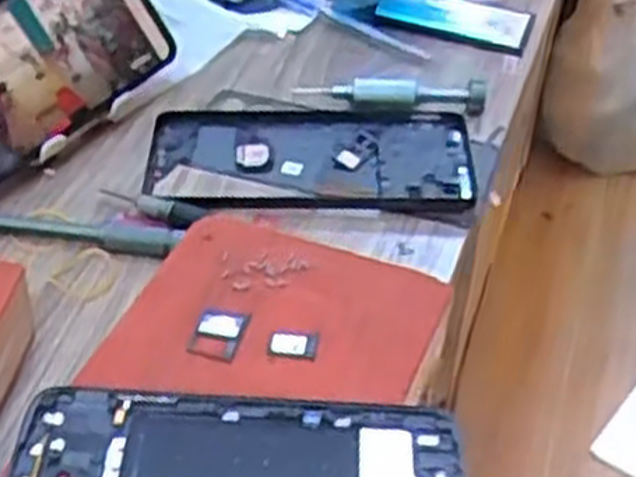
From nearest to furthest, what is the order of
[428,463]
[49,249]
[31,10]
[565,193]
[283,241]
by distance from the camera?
[428,463] < [283,241] < [49,249] < [31,10] < [565,193]

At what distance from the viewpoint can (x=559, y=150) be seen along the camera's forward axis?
5.676 ft

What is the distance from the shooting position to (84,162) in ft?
1.835

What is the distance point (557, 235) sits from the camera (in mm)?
1682

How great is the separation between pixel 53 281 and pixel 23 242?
0.124ft

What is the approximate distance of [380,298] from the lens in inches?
16.64

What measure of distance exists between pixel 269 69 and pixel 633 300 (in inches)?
43.33

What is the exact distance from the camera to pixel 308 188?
1.766 ft

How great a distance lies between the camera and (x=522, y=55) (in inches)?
25.70

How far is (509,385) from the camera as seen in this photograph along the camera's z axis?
1407mm

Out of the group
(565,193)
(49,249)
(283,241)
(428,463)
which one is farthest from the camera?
(565,193)

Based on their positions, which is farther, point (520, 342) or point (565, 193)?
point (565, 193)

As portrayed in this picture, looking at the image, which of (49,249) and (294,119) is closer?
(49,249)

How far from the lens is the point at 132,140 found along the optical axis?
1.872 ft

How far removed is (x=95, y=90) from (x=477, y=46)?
0.751 feet

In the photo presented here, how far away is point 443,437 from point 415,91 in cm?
27.5

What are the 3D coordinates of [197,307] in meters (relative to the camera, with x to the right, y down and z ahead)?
(-0.048, 0.027, 0.417)

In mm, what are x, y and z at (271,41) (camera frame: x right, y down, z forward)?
(-29, -120, 656)

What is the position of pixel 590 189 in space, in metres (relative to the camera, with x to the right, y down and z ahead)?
(0.443, -0.079, 1.768)

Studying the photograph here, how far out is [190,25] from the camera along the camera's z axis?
648mm

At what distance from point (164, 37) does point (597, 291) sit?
112.8 centimetres

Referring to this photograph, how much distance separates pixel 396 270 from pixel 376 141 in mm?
147

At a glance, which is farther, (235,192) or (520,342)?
(520,342)
